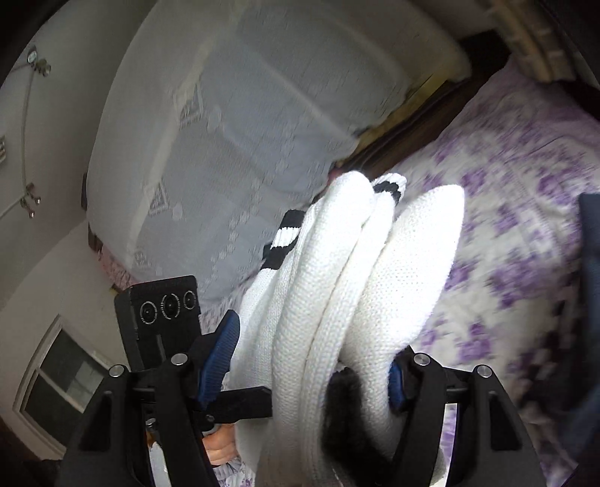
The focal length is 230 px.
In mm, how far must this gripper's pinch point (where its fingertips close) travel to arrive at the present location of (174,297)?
112

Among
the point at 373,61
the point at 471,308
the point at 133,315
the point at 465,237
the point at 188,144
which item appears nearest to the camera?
the point at 133,315

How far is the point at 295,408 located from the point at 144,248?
126.4 cm

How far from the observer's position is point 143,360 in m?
0.131

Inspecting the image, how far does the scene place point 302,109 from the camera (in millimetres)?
532

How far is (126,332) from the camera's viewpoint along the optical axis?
0.439ft

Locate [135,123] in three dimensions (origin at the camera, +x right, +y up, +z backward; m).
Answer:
(-0.674, 0.535, -0.649)

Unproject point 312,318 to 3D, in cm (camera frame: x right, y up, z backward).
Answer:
(0.4, -2.5, -9.0)

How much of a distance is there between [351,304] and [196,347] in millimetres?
71

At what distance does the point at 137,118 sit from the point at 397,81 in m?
0.933

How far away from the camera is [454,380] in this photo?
0.071 m

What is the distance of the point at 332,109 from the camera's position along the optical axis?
514 millimetres

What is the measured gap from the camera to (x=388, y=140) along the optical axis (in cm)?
55.3

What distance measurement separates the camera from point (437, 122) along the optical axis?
1.452ft

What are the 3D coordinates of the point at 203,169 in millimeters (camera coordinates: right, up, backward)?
(-357, 314, -754)

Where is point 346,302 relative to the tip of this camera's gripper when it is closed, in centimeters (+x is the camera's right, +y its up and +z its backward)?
(1.6, 1.8, 4.2)

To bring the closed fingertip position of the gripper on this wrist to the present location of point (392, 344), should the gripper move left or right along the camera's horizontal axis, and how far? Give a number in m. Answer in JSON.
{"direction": "right", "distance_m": 0.033}

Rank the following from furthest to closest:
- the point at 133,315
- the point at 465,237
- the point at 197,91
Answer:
1. the point at 197,91
2. the point at 465,237
3. the point at 133,315

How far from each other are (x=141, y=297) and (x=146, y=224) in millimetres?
1040

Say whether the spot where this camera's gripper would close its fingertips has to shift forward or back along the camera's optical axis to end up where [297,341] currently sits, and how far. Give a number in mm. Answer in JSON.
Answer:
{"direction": "back", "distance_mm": 41}

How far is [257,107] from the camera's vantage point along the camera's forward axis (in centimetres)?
55.9

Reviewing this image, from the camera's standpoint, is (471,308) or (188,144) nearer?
(471,308)

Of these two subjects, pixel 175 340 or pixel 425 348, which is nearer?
pixel 175 340

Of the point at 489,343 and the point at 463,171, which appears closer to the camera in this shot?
the point at 489,343

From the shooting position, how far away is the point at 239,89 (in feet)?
1.737

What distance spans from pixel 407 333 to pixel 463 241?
261 mm

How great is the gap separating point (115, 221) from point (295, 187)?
41.56 inches
